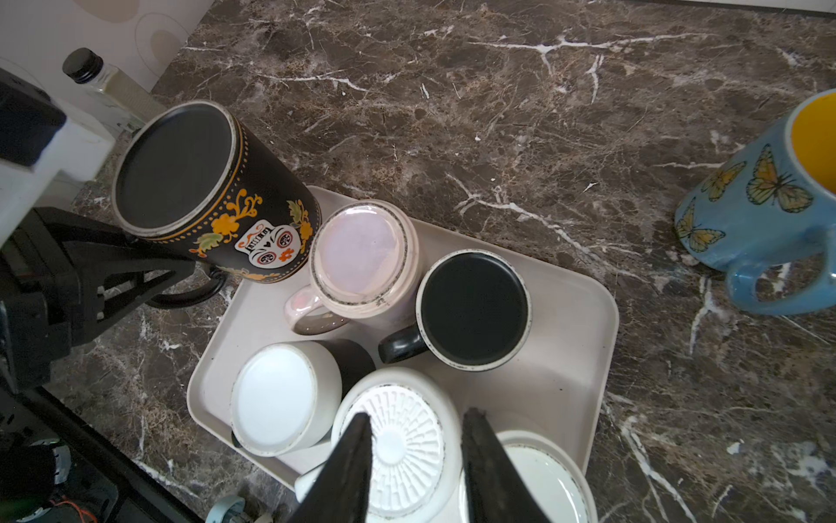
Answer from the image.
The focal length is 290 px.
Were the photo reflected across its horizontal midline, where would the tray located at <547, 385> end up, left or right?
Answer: right
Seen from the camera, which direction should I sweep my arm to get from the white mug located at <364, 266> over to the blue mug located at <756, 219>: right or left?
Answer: right
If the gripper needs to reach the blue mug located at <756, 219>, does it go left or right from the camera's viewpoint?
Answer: right
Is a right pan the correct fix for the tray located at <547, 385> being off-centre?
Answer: yes
